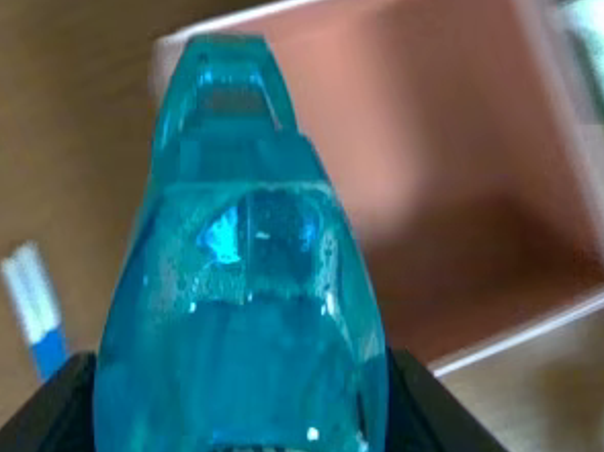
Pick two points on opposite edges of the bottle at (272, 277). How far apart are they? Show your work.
Physical span ~ 3.2 cm
Edges: (121, 277), (367, 277)
Span in pixels = 367 - 121 = 246 px
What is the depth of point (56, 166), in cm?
38.2
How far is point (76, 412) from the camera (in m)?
0.080
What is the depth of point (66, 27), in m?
0.391
